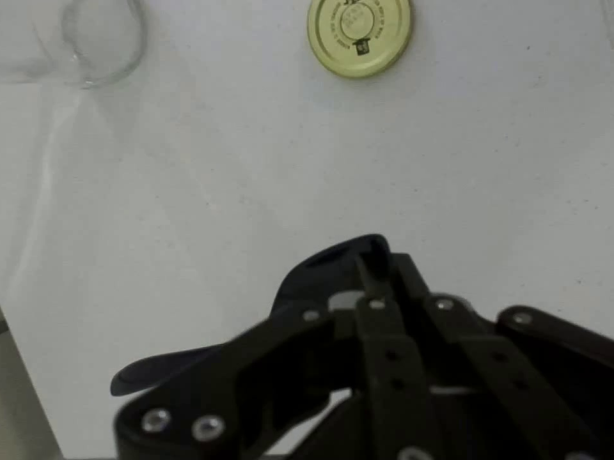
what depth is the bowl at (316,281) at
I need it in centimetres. 20.0 centimetres
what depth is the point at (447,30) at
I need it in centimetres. 29.9 centimetres
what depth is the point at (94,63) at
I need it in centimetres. 36.2 centimetres
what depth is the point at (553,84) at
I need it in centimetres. 29.2 centimetres
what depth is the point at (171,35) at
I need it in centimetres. 35.0 centimetres
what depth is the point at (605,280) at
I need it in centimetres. 31.6 centimetres
